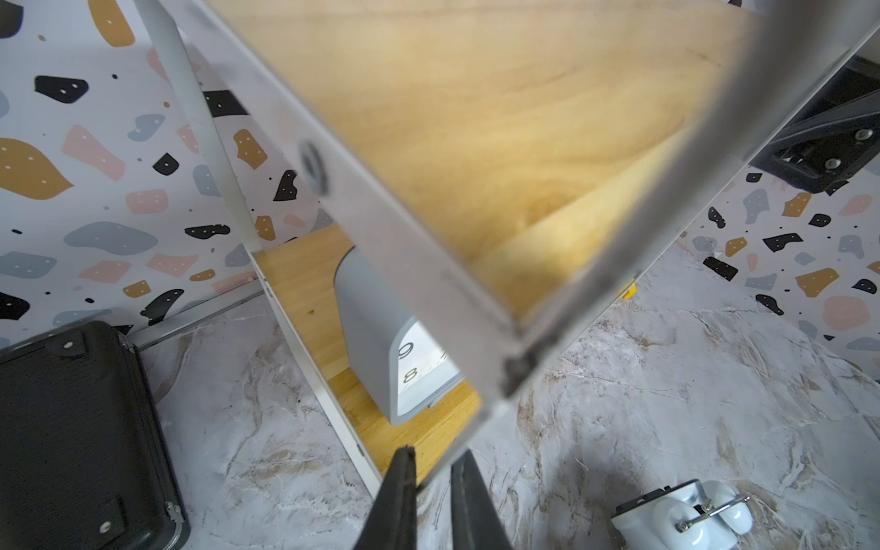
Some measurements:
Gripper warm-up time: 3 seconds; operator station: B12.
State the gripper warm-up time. 3 seconds
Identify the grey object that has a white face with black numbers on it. It is a clock.
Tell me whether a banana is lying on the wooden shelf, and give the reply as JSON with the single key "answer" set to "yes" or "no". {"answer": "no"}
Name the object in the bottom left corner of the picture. a black case
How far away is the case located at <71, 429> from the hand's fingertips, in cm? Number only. 32.0
